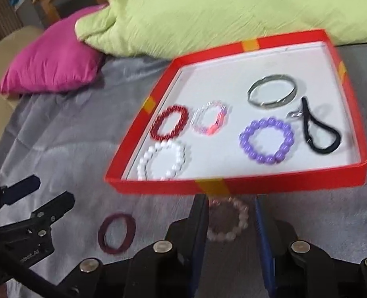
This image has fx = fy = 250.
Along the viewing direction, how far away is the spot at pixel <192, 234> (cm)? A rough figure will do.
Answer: I'd estimate 9 cm.
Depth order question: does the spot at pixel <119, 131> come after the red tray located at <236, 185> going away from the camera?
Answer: yes
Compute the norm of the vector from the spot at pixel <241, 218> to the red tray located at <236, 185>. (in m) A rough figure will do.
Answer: Looks like 0.03 m.
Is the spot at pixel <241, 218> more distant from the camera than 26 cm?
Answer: no
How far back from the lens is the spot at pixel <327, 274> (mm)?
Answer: Depth: 58 mm.
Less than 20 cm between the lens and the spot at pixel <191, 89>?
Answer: no
